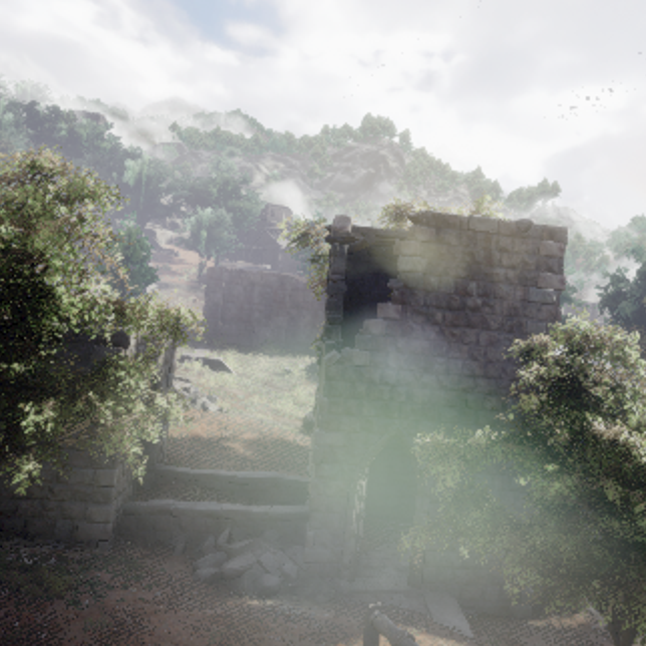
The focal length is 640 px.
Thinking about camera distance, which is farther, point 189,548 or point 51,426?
point 189,548

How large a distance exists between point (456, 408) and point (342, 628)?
229 inches

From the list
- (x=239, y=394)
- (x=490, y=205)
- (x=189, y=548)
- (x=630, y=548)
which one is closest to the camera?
(x=630, y=548)

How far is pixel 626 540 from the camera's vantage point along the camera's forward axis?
8701 millimetres

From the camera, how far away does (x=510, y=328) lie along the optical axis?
16.3 meters

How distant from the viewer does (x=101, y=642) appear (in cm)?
1231

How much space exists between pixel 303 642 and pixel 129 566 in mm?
4715

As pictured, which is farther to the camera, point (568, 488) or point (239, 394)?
point (239, 394)

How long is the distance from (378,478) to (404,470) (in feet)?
3.05

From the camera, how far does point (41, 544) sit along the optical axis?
15853 mm

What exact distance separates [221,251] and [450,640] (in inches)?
2658

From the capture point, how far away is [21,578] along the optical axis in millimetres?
13814

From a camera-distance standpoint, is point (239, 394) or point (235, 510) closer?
point (235, 510)

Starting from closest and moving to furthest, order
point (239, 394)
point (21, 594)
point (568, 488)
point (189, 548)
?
point (568, 488) < point (21, 594) < point (189, 548) < point (239, 394)

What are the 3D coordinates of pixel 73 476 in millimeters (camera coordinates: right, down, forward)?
(-5735, 3607, 16320)

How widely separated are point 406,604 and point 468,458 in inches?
289

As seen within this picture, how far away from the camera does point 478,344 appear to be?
16330 millimetres

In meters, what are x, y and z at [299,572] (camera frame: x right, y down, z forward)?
(-0.44, 6.21, 16.47)

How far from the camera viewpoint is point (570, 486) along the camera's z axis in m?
8.23

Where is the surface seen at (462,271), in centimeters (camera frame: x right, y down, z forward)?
(369, -132, 1624)

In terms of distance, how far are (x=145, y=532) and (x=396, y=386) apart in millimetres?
7518

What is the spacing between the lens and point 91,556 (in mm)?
15759

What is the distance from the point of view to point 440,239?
16217mm
